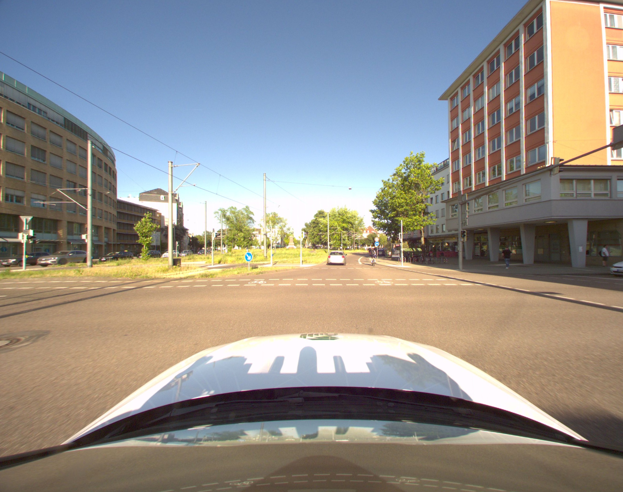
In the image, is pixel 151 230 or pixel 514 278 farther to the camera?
pixel 151 230

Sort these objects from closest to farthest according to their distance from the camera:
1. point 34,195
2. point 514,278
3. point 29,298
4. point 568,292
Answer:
1. point 29,298
2. point 568,292
3. point 514,278
4. point 34,195

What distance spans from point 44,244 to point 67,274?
121ft

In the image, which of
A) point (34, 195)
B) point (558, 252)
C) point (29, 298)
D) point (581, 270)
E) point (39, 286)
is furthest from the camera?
point (34, 195)

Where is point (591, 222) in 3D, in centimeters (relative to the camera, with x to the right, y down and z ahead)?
(2553, -203, 2161)

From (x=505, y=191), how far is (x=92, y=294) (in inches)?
1230

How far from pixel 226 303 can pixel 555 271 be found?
22067 millimetres

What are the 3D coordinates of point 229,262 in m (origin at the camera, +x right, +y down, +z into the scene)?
(-9.00, 1.86, 24.17)

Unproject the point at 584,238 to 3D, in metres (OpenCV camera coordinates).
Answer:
(22.00, -0.52, 19.07)

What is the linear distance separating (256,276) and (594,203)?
26.9 metres

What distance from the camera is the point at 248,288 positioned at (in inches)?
348

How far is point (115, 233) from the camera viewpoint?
196 ft

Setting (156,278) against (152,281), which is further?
(156,278)

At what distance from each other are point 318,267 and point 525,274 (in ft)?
45.9

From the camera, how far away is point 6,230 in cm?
3219

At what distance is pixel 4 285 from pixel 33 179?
3966 centimetres

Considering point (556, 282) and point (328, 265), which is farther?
point (328, 265)

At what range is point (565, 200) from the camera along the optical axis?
18709 mm

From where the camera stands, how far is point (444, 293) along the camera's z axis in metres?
7.78

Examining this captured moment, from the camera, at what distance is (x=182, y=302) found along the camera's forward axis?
648cm

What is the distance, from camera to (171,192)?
15.3 m

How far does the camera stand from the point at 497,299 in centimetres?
668

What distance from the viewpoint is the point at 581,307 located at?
585 cm
